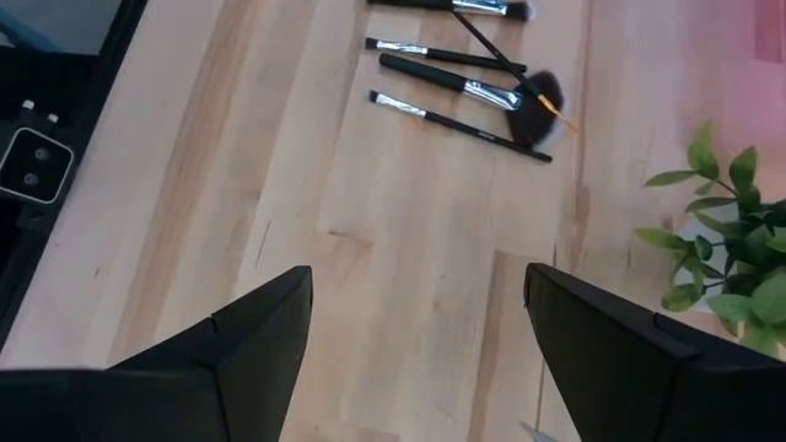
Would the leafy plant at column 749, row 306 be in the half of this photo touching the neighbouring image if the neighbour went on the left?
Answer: No.
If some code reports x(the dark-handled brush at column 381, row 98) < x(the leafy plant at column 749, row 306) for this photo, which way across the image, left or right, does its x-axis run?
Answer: Right.
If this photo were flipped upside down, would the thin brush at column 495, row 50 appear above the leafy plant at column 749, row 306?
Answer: No.
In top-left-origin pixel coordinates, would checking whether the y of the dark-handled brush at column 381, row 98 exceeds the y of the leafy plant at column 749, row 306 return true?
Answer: No.
